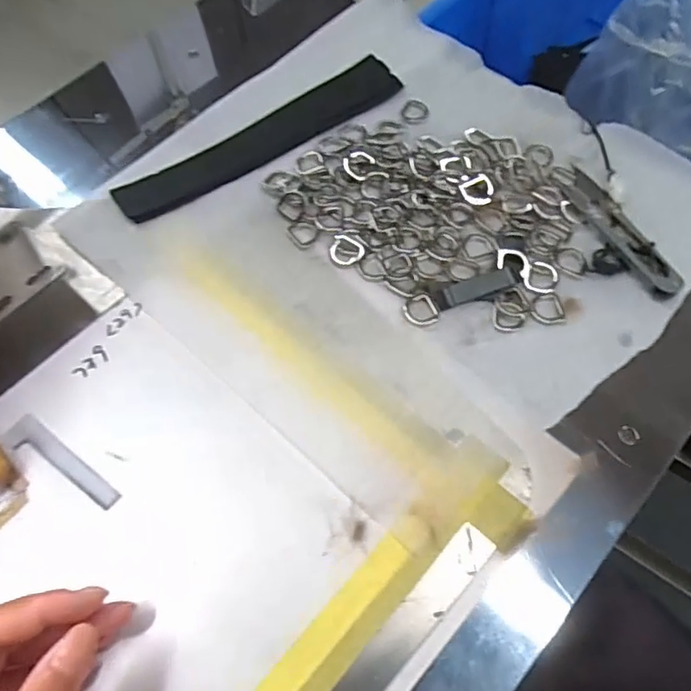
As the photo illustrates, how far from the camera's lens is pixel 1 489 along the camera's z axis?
28.3 cm

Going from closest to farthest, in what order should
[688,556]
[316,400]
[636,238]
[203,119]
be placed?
[316,400] < [636,238] < [203,119] < [688,556]

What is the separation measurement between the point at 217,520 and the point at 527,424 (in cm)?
16.1

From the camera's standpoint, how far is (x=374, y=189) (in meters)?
0.355

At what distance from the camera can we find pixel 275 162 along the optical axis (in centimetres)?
37.0

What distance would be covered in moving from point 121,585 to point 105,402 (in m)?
0.093

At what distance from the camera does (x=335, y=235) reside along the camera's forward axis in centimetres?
34.4

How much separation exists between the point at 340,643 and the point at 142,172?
296 mm

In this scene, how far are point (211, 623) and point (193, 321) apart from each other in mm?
155

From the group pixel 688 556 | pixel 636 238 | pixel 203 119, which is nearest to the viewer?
pixel 636 238

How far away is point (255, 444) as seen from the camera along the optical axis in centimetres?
29.1

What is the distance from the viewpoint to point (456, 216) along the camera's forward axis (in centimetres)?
34.6

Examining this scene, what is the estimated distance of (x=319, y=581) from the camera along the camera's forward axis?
0.262 metres

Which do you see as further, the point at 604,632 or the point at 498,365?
the point at 604,632

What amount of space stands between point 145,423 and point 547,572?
209 mm

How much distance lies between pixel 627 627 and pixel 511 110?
0.379 m

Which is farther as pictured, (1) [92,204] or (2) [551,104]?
(2) [551,104]

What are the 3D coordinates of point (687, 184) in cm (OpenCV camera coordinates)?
(20.9, -9.9, 35.0)

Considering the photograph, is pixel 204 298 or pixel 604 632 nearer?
pixel 204 298

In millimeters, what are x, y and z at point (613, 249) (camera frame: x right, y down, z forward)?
(154, -55, 329)

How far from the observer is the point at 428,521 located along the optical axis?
26.8 centimetres

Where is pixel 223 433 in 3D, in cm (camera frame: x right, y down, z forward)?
(-6.3, 4.5, 29.4)

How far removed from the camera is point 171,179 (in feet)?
1.195
